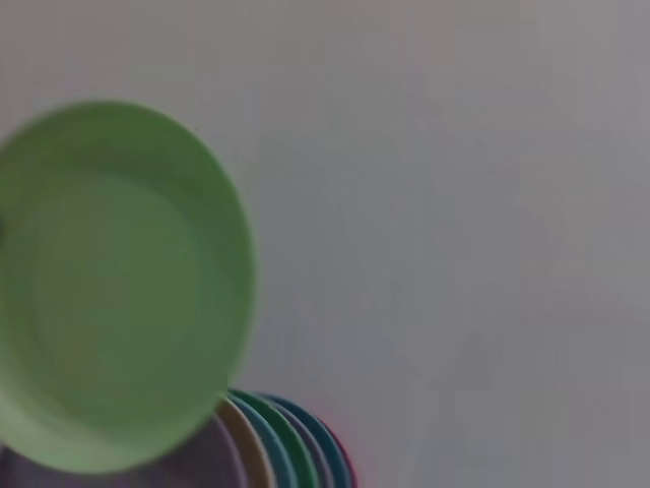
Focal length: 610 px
A string stretched from the point at (471, 31) to the point at (360, 458) would measure 37.2 cm.
In this image, the depth of the point at (360, 458) is roughly 50.4 cm.
Looking through the camera, the point at (492, 344) is about 49.2 cm away.
The distance between the lens and the point at (529, 252) is 49.7 cm.
From the viewpoint of this photo, the point at (567, 323) is 47.9 cm away.
A string stretched from the point at (459, 427) to the point at (567, 323) would measure 11.6 cm.
